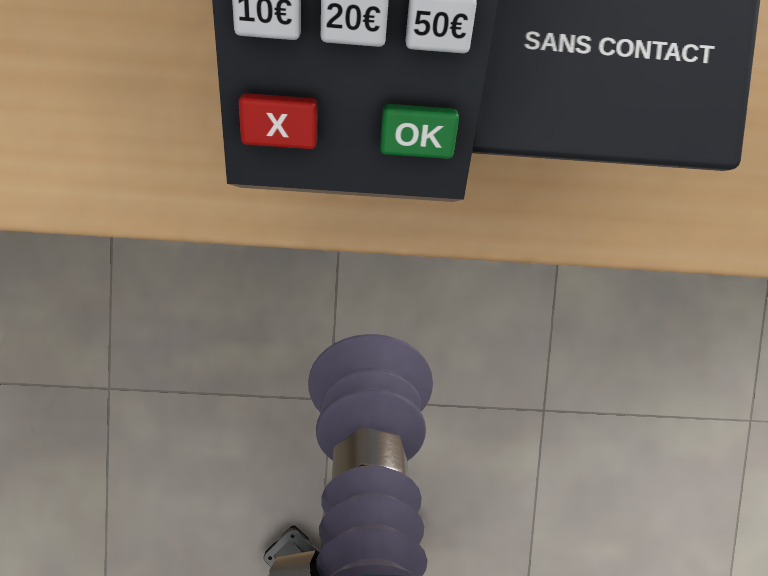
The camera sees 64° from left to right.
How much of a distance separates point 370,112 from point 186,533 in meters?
1.28

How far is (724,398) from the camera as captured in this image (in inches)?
51.59

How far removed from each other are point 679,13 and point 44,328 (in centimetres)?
128.4

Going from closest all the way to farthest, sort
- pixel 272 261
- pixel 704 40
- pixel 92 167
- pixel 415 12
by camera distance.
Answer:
pixel 415 12 < pixel 704 40 < pixel 92 167 < pixel 272 261

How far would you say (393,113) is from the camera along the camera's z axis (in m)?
0.22

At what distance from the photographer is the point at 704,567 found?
1349 mm

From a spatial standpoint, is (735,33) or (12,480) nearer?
(735,33)

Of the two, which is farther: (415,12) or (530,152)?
(530,152)

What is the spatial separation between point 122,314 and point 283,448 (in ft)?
1.40

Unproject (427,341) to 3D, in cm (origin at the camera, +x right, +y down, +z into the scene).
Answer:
(9.0, 11.1, 127.0)

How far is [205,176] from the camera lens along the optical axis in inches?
14.07

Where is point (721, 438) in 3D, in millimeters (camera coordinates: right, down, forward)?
(724, 323, 1319)

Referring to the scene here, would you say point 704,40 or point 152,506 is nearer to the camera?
point 704,40

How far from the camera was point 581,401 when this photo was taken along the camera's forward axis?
129.8cm

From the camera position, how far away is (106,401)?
1.25 m

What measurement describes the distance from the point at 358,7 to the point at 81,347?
1.22 meters

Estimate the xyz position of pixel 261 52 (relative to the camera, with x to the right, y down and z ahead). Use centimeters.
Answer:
(-4.3, -8.3, 21.7)

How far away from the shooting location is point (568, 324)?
1279 millimetres

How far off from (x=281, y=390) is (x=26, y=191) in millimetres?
952

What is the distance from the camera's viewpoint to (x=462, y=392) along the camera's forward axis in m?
1.28

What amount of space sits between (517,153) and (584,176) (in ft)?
0.43

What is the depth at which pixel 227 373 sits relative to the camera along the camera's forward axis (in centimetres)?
125.9

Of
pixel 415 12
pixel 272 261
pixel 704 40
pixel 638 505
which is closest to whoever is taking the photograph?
pixel 415 12
